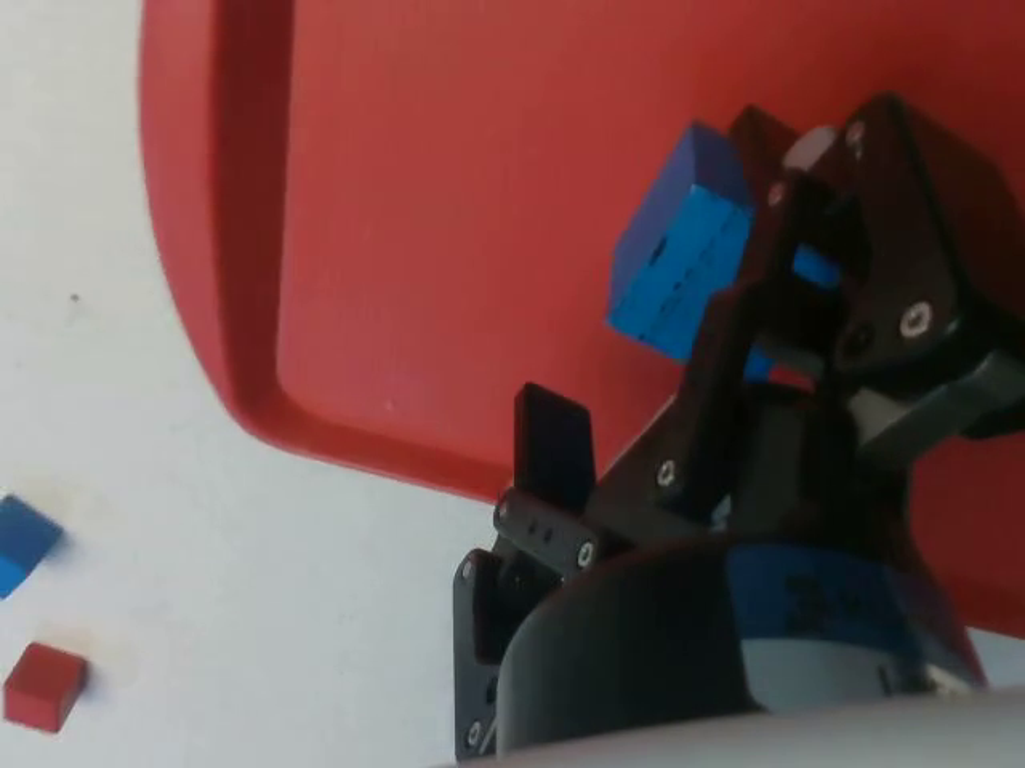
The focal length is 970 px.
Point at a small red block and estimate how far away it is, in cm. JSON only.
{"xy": [44, 687], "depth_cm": 48.2}
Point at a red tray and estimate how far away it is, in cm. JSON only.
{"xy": [396, 184], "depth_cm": 31.9}
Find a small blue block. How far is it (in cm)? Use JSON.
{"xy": [29, 535], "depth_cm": 43.1}
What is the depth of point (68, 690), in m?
0.49
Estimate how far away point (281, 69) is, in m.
0.30
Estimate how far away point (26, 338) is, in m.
0.38
